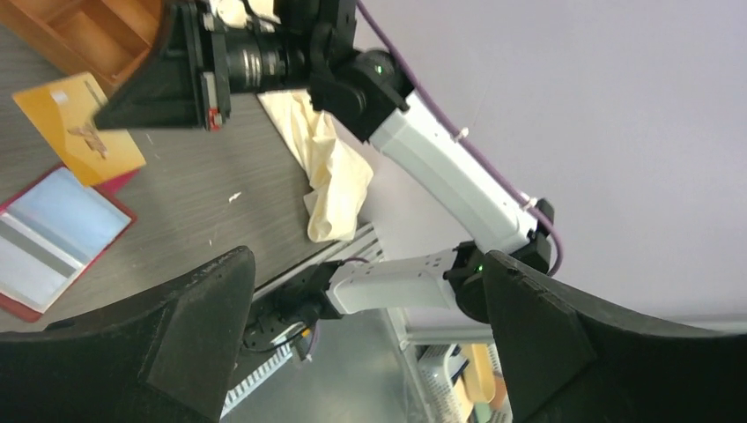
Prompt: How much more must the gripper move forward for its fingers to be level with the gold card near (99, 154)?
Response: Around 0.163 metres.

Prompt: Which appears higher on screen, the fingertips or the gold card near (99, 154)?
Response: The gold card near (99, 154).

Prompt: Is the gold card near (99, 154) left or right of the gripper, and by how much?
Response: Left 0.231 metres.

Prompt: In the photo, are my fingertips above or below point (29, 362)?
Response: Above.

